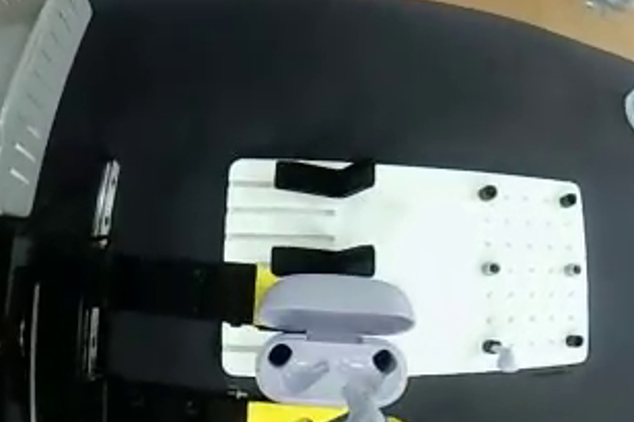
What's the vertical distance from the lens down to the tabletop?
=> Approximately 0.316 m.
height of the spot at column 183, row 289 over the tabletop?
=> Approximately 0.168 m.
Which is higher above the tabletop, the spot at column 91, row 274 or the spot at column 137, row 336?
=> The spot at column 91, row 274.
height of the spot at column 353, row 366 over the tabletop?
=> Approximately 0.177 m.
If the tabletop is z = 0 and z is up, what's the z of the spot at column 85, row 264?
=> Approximately 0.178 m.
